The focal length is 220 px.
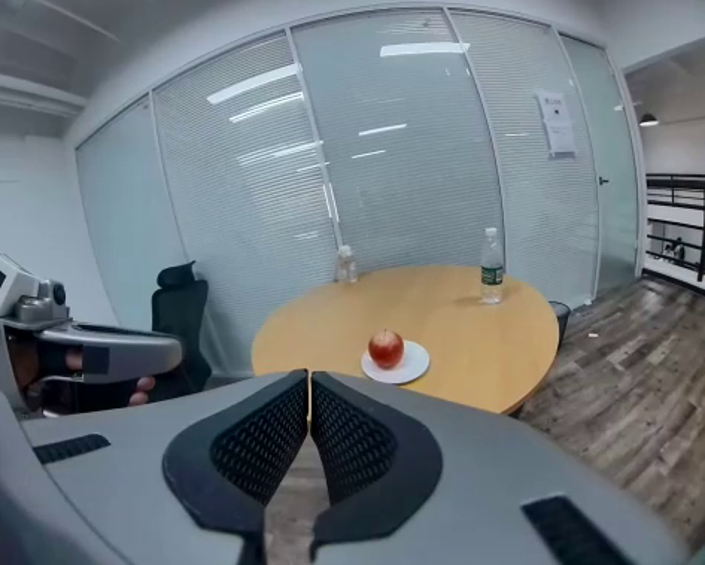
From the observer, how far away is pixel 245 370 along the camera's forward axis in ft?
5.09

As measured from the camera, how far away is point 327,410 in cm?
8.9

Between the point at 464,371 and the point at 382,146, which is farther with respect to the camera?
the point at 382,146

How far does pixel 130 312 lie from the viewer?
4.421 feet

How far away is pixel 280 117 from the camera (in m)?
1.03

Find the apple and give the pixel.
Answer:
(388, 349)

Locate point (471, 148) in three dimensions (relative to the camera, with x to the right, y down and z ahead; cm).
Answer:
(73.7, -76.7, 116.0)

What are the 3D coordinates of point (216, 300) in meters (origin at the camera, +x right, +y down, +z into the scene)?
(-0.909, 0.139, 1.354)

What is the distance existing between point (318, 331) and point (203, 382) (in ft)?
2.87

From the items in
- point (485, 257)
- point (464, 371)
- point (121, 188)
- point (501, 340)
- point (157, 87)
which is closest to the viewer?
point (464, 371)

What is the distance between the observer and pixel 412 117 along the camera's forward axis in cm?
108.8

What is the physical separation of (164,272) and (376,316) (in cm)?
133.6

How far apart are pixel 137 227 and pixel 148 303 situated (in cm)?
60.6

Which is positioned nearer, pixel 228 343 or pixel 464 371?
pixel 464 371

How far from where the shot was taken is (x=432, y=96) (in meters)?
1.05

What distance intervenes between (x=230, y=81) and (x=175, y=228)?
1.03m

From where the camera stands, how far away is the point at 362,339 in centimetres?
61.6

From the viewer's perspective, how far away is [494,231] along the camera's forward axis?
1.953 ft
